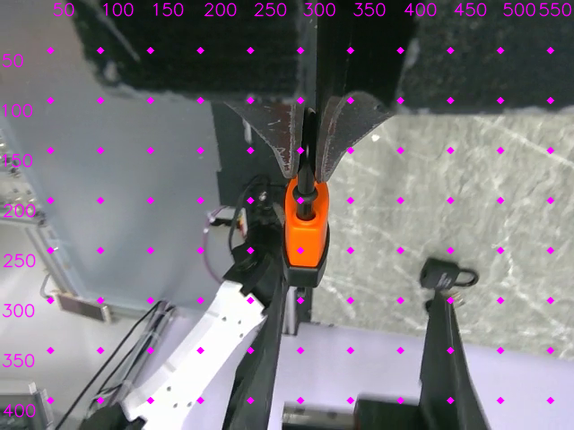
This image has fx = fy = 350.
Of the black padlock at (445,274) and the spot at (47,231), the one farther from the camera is the spot at (47,231).
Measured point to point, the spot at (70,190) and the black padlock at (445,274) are 67.2 cm apart.
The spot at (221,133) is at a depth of 50.8 cm.
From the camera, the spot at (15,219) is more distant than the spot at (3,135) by 9.0 cm.
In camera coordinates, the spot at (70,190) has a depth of 63.9 cm.
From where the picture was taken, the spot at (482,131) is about 44.2 cm away.
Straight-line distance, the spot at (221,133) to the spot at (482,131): 35.0 cm.
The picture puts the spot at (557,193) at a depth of 47.3 cm.
